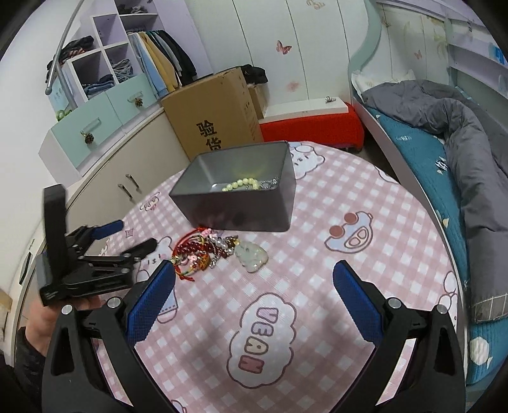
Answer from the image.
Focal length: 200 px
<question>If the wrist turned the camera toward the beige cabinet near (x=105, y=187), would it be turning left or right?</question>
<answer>left</answer>
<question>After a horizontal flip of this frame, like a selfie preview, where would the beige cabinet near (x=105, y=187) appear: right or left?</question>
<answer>right</answer>
